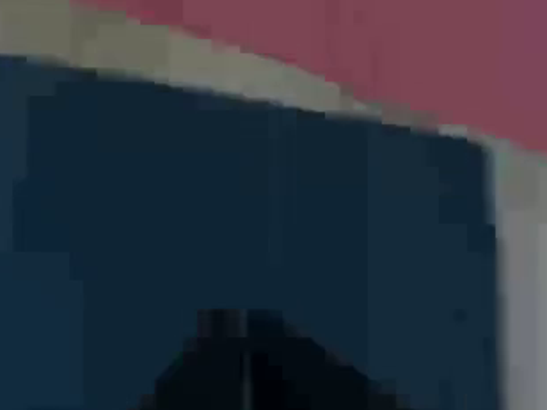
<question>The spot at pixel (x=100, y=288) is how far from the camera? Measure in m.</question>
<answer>0.172</answer>
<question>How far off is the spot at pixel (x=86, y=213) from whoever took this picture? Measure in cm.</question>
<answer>17.7</answer>
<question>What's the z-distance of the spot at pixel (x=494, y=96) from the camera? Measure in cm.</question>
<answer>25.4</answer>
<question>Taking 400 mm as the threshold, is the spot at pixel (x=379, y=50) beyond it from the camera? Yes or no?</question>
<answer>no</answer>
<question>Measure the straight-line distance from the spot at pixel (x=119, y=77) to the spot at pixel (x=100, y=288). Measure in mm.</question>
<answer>74</answer>
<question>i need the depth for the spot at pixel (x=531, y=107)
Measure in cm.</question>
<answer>25.9</answer>
